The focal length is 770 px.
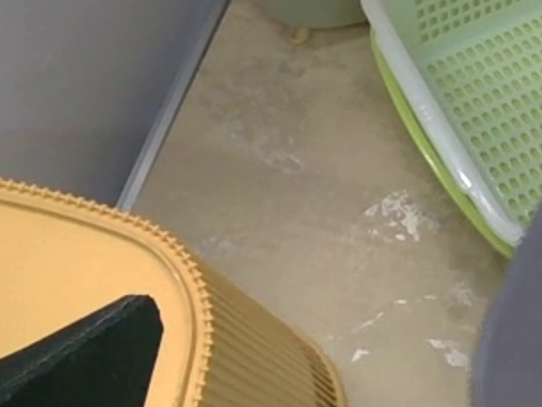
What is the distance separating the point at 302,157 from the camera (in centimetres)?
65.1

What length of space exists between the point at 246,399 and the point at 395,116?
0.362 meters

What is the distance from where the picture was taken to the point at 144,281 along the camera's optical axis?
30.9 cm

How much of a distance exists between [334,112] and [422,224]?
0.127 m

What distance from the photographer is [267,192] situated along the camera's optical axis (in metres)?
0.644

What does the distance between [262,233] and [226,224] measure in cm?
3.0

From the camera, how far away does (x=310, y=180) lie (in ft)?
2.102

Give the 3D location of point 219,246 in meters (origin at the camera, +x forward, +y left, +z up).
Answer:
(0.633, 0.038, -0.034)

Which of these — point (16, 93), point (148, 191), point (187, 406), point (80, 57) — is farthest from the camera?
point (148, 191)

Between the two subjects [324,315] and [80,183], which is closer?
[324,315]

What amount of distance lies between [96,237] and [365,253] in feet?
1.060

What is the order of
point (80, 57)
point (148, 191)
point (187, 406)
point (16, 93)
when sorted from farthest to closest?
point (148, 191) > point (80, 57) > point (16, 93) > point (187, 406)

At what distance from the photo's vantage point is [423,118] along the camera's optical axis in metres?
0.527

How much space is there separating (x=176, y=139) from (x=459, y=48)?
25.6 cm

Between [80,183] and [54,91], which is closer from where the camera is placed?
[54,91]

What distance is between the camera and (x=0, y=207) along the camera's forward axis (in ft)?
1.087

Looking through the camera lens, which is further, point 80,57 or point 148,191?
point 148,191

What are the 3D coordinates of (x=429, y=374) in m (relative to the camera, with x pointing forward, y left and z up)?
(0.563, -0.119, -0.127)

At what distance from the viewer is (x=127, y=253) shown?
315mm

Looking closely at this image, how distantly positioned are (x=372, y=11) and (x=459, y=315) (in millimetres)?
240

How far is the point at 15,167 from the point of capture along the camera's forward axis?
0.584 m

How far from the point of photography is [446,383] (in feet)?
1.833

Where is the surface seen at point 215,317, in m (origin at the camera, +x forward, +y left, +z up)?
(0.304, 0.019, -0.043)
